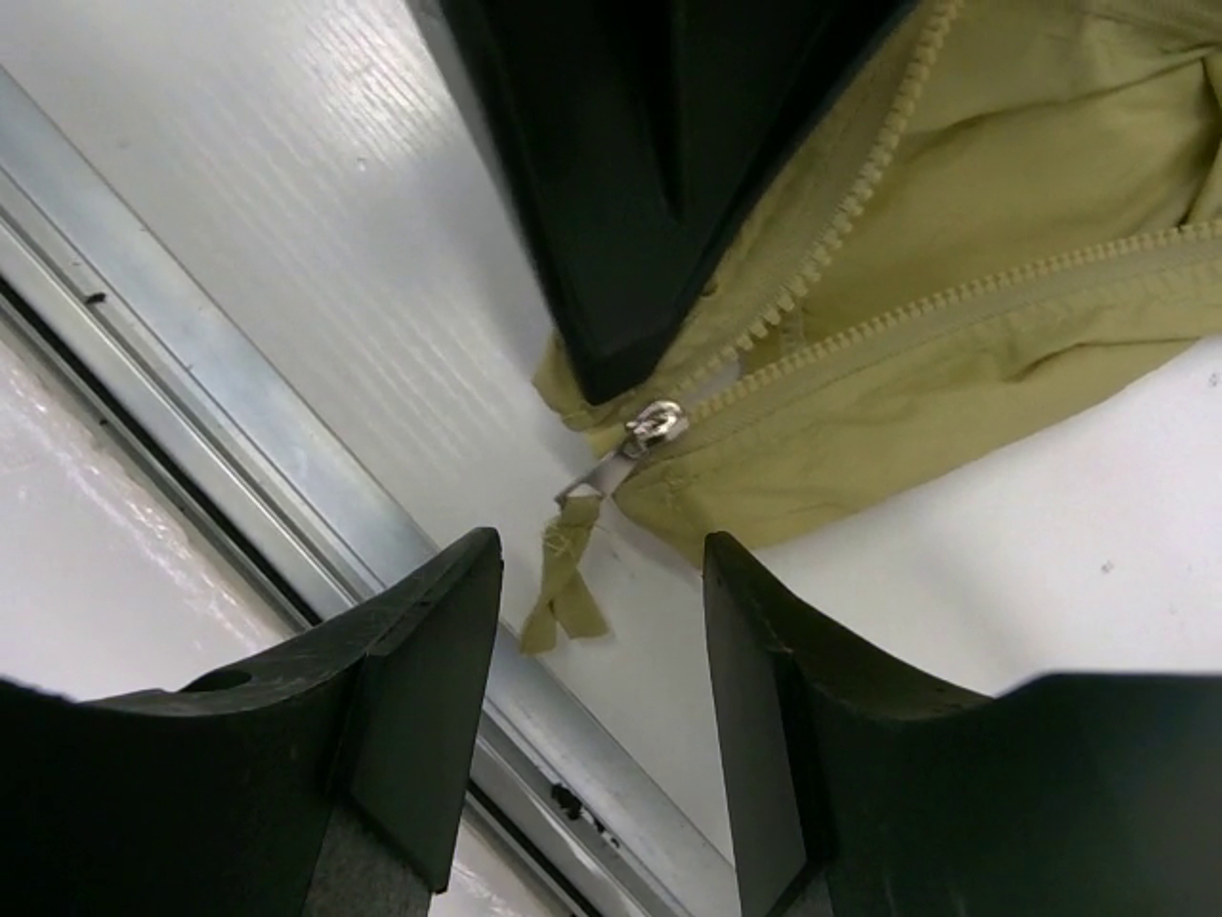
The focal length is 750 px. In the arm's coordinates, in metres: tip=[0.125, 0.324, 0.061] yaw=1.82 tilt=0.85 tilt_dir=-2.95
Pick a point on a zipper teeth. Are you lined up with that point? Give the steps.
Zipper teeth: pixel (795, 287)
Spot straight below the gripper: (595, 521)
Offset right in the image ≈ 0.039 m
Offset up in the image ≈ 0.051 m
Image right, in the arm's axes = (cos(yaw), sin(yaw)) = (cos(1.82), sin(1.82)) = (-0.247, 0.969)
Image up, in the arm's axes = (-sin(yaw), cos(yaw)) = (-0.969, -0.247)
Move = offset right * image right + offset up * image up = 0.039 * (-0.247, 0.969) + 0.051 * (-0.969, -0.247) = (-0.059, 0.025) m
Goal = tip + move = (0.125, 0.324) + (-0.059, 0.025) = (0.066, 0.349) m
Length of the move = sqrt((-0.059)^2 + 0.025^2) = 0.064 m
Lined up (within 0.02 m)? 0.064 >= 0.02, so no
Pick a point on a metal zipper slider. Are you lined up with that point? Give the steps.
Metal zipper slider: pixel (659, 425)
Spot straight below the gripper: (595, 521)
Offset right in the image ≈ 0.012 m
Offset up in the image ≈ 0.025 m
Image right, in the arm's axes = (cos(yaw), sin(yaw)) = (cos(1.82), sin(1.82)) = (-0.247, 0.969)
Image up, in the arm's axes = (-sin(yaw), cos(yaw)) = (-0.969, -0.247)
Move = offset right * image right + offset up * image up = 0.012 * (-0.247, 0.969) + 0.025 * (-0.969, -0.247) = (-0.027, 0.005) m
Goal = tip + move = (0.125, 0.324) + (-0.027, 0.005) = (0.098, 0.329) m
Length of the move = sqrt((-0.027)^2 + 0.005^2) = 0.027 m
Lined up (within 0.02 m)? 0.027 >= 0.02, so no
